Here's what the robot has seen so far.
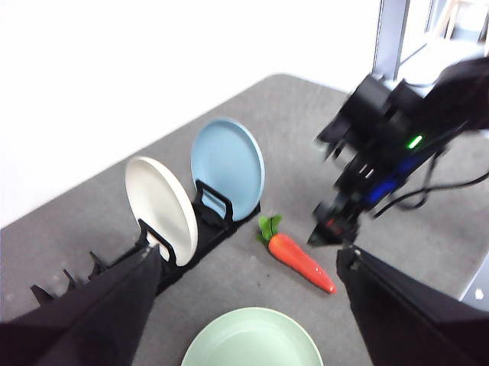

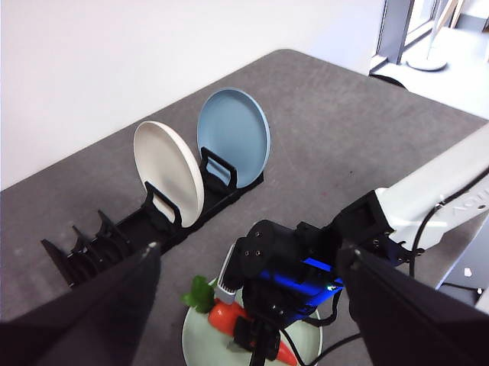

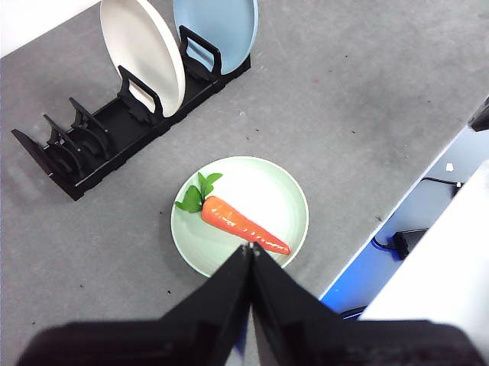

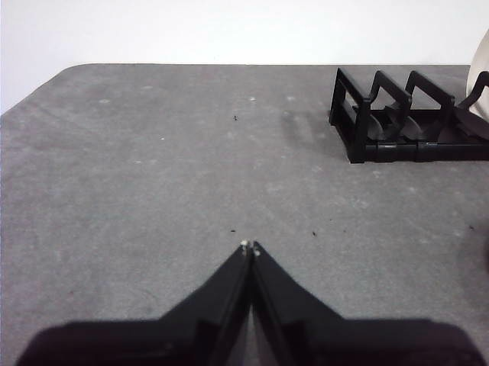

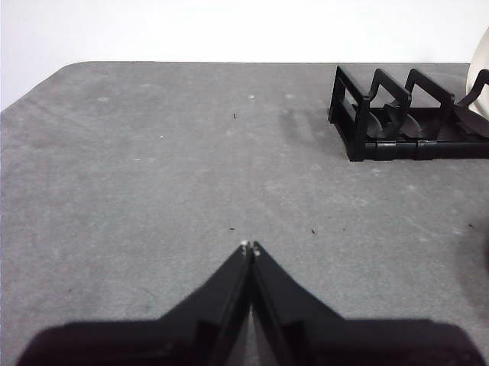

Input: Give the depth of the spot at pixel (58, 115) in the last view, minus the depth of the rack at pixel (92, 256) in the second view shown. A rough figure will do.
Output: -5 in
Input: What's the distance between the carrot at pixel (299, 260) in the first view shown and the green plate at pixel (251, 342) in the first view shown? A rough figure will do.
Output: around 6 in
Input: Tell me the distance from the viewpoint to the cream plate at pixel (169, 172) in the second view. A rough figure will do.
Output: around 25 in
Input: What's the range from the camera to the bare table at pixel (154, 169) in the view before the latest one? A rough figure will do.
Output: around 15 in
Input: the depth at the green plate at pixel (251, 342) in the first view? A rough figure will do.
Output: around 21 in
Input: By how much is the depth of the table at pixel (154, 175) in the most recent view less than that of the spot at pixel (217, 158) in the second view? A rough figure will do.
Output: 13 in
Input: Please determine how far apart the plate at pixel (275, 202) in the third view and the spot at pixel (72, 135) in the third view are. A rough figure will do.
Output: around 14 in
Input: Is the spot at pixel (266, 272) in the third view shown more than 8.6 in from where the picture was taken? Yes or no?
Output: no
